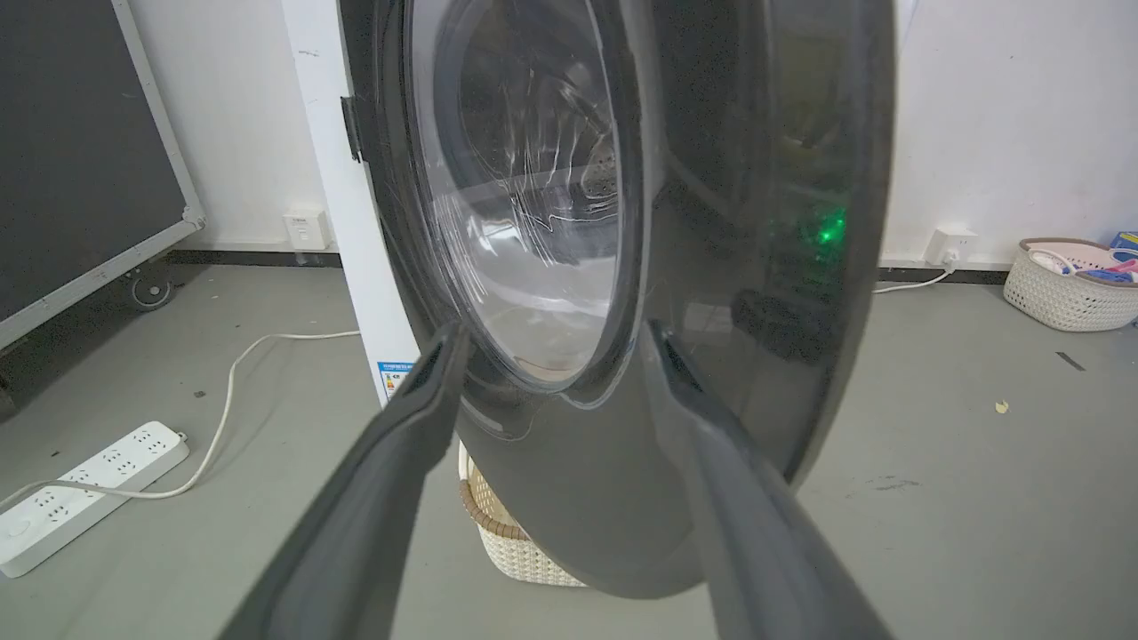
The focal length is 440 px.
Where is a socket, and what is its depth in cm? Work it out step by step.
Position in the image: (954, 238)
Opposite edges: (941, 266), (960, 225)
Apparent size = √((960 − 941)² + (266 − 225)²) = 45 px
Actual size ≈ 11.2 cm
Distance = focal length × actual size / apparent size = 440 × 11.2 / 45 = 109.5 cm
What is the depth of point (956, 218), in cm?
104.6
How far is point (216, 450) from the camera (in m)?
0.674
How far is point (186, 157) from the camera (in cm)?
102.3
